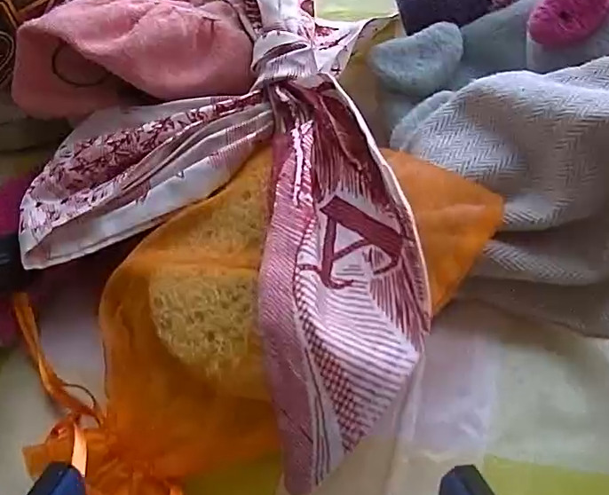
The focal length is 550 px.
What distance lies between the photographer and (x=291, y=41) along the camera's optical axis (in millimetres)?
176

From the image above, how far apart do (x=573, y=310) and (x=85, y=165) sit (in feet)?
0.531

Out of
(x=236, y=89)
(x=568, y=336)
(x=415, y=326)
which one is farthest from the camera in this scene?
(x=236, y=89)

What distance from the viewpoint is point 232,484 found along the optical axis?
0.145m

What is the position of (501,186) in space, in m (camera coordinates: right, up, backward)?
(0.057, 0.019, -0.153)

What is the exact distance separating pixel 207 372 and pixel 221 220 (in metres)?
0.049

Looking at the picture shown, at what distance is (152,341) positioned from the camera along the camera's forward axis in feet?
0.512

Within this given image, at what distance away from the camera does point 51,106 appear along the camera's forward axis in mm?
191

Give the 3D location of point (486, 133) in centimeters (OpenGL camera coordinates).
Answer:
(5.6, 3.6, -15.9)

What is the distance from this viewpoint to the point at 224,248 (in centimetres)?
16.3

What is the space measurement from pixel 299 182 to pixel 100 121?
0.285 ft

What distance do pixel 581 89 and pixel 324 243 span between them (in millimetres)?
90

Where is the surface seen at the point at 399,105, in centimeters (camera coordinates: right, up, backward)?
(3.6, 5.5, -20.2)

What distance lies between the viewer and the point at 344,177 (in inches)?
5.80

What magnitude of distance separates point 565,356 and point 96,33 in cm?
18.8

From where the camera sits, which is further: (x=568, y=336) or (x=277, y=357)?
(x=568, y=336)

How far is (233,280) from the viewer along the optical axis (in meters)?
0.154

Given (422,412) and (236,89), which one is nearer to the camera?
(422,412)

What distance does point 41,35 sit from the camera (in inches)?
6.94

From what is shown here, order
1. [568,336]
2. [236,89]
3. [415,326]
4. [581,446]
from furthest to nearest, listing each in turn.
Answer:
[236,89] → [568,336] → [581,446] → [415,326]

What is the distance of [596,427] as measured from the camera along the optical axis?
0.141m

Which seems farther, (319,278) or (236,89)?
(236,89)
